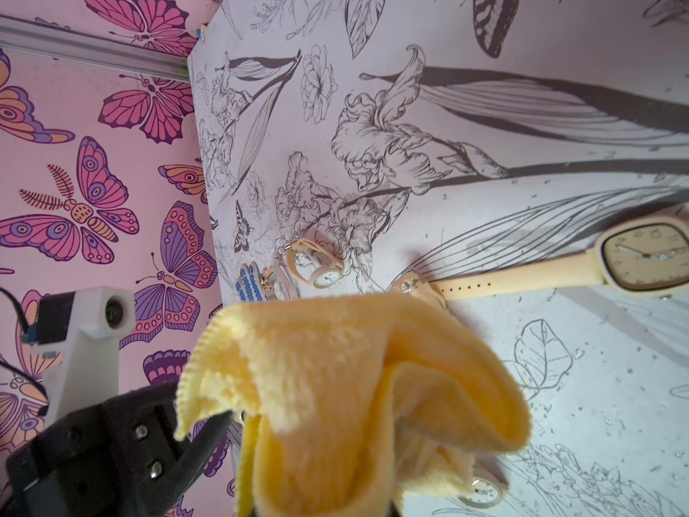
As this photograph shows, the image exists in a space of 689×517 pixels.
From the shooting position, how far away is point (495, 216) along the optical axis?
19.5 centimetres

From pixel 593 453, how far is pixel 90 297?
12.64 inches

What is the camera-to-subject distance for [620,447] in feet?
0.564

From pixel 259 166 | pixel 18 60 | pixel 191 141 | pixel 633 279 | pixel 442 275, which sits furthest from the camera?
pixel 191 141

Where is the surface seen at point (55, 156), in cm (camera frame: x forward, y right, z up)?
(45.6, -49.5, 16.3)

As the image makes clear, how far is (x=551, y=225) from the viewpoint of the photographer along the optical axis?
0.574ft

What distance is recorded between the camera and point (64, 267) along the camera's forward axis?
473 mm

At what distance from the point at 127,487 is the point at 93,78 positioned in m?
0.636

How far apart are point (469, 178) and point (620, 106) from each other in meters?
0.074

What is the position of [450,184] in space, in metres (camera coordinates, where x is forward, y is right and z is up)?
(0.212, 0.074, 0.049)

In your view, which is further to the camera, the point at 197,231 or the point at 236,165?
the point at 197,231

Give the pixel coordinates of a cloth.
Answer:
(354,380)

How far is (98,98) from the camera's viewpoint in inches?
19.37

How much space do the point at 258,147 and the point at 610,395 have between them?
0.400 m

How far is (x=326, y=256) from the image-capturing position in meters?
0.322

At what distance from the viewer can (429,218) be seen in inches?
8.95

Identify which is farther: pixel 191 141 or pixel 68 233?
pixel 191 141

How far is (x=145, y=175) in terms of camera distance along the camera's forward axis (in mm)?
551
